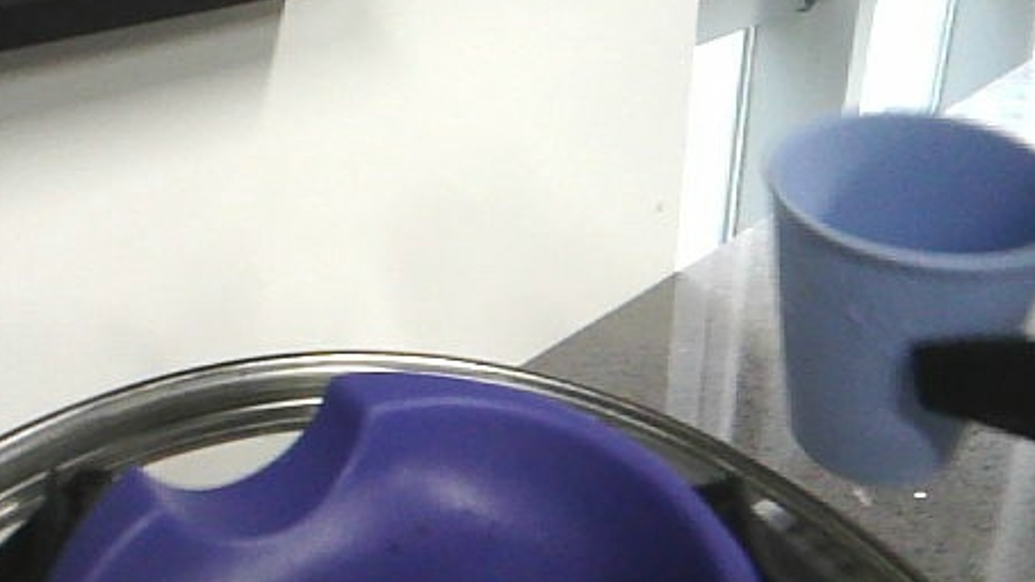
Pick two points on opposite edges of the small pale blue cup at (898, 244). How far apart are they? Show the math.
Real size ≈ 11.2 cm
Edges: (792, 423), (970, 123)
Apparent size = sqrt((970 - 792)^2 + (423 - 123)^2) = 349 px
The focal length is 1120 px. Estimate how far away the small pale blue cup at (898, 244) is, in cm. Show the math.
Distance = focal length * real size / apparent size = 1120 * 11.2 / 349 = 35.9 cm
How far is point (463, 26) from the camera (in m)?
0.623
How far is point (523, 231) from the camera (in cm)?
72.9
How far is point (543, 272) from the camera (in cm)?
76.0
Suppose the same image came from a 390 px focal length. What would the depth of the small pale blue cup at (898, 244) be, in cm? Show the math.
Distance = focal length * real size / apparent size = 390 * 11.2 / 349 = 12.5 cm
